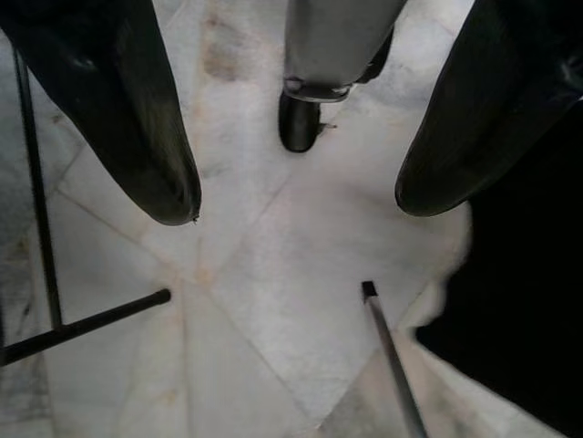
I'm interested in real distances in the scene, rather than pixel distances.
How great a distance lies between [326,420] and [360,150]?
0.493 metres

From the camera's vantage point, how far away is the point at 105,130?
0.200 feet

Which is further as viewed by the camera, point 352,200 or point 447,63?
point 352,200

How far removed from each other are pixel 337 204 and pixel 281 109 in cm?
18.6

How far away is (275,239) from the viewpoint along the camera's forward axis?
638 mm

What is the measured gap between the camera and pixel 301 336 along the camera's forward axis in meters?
0.652

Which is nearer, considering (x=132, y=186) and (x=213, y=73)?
(x=132, y=186)

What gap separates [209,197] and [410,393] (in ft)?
1.405

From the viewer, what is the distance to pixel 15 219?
24.17 inches

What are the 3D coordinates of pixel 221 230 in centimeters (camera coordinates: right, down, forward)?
(-12.0, 1.0, 63.3)

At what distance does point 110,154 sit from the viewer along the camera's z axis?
64 mm

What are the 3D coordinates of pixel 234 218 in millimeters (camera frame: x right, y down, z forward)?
(-98, -11, 632)

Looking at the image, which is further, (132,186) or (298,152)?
(298,152)

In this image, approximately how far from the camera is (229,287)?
0.640m

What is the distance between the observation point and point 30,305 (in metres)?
0.625

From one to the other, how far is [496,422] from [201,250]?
63.5 cm

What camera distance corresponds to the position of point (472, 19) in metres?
0.072

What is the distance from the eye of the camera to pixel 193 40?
23.77 inches

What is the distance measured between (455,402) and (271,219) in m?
0.483

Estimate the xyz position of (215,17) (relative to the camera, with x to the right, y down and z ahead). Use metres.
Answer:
(-0.126, -0.344, 0.601)

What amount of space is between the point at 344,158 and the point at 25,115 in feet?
1.548
